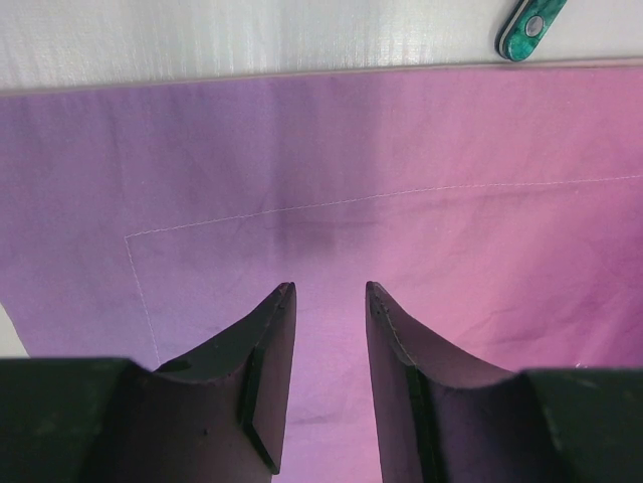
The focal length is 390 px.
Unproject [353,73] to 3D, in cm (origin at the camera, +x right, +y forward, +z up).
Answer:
(0.9, 13.2, 5.7)

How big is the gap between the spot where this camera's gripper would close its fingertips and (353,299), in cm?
3.4

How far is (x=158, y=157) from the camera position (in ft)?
0.432

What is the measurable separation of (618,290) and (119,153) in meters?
0.254

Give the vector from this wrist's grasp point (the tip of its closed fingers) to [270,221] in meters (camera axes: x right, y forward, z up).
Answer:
(-0.023, 0.003, 0.027)

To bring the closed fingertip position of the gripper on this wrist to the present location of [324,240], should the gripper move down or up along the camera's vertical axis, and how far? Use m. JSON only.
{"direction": "up", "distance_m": 0.020}

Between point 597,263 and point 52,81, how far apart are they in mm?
246

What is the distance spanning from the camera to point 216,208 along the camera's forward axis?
145 mm

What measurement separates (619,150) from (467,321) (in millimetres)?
104

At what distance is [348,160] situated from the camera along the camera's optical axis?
147 millimetres

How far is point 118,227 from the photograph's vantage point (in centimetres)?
14.1

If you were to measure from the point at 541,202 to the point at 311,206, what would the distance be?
0.344ft

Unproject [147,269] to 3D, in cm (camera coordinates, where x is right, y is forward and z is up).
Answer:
(-6.9, 15.1, -1.0)

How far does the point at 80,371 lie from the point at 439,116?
0.463ft

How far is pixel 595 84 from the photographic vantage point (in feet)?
0.501

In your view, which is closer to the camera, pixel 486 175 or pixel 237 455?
pixel 237 455

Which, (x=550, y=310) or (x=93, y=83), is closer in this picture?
(x=93, y=83)

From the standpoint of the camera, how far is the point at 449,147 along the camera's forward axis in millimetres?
153

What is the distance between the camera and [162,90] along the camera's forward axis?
122mm

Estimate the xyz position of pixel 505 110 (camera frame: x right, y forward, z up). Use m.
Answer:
(0.069, 0.150, 0.051)

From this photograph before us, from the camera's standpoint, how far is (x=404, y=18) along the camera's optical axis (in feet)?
0.419

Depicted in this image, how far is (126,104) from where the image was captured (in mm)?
122

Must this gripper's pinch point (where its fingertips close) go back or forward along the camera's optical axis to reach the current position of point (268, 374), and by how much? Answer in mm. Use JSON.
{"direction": "back", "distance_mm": 62}

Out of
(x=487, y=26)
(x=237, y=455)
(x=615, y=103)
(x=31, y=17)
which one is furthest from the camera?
(x=615, y=103)

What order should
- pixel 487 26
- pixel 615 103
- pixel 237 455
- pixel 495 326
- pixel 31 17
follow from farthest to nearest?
1. pixel 495 326
2. pixel 615 103
3. pixel 487 26
4. pixel 31 17
5. pixel 237 455

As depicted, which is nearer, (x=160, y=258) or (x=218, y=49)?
(x=218, y=49)

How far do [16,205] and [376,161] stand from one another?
0.126 meters
